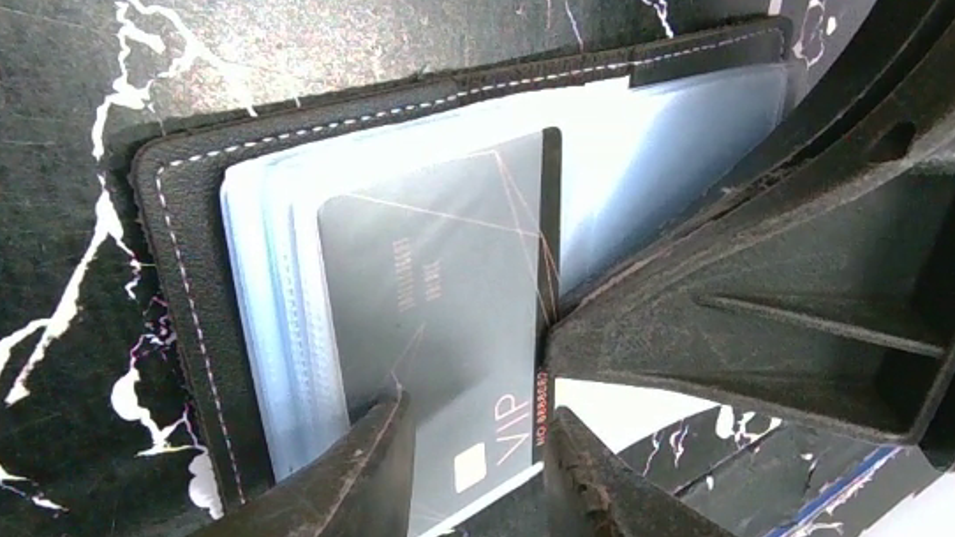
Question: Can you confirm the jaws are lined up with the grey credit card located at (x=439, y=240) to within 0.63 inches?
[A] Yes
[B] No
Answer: B

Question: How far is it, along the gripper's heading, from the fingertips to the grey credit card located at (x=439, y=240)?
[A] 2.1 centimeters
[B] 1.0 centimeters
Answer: A

